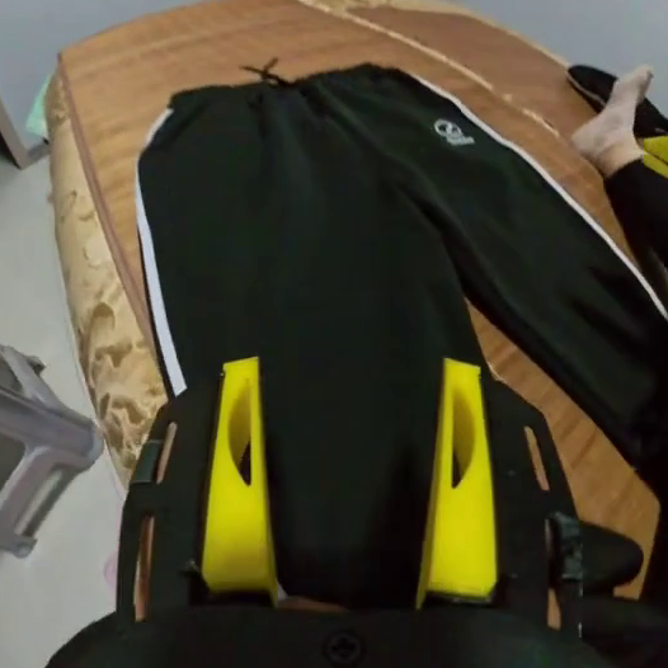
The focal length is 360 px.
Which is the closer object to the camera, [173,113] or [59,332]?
[173,113]

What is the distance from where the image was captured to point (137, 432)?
314 millimetres

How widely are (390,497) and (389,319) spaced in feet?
0.591

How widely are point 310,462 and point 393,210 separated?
32.5 centimetres

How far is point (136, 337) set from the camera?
349 millimetres

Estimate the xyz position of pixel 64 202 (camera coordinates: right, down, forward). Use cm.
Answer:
(-43.6, -22.2, 46.9)

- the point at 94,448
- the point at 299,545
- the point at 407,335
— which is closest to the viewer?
the point at 299,545

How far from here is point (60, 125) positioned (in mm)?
585

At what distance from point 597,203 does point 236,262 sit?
675 millimetres

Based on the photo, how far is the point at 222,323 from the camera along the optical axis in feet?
1.148

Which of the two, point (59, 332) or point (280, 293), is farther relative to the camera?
point (59, 332)

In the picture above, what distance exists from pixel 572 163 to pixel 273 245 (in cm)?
68.2

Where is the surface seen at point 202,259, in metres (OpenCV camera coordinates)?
(-0.146, -0.084, 0.383)

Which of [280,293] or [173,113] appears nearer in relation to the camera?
[280,293]

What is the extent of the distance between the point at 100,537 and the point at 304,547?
2.931 feet

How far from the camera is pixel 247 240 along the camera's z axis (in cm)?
40.2

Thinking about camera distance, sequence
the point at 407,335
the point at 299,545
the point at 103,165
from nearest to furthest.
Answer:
the point at 299,545
the point at 407,335
the point at 103,165

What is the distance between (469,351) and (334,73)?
62.6 cm

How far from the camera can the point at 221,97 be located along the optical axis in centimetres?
55.0

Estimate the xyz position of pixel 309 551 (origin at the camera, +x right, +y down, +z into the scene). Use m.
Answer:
(-0.022, 0.180, 0.263)

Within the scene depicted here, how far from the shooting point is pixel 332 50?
770mm

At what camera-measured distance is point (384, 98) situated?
1.942 ft

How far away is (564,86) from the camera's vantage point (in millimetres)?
920
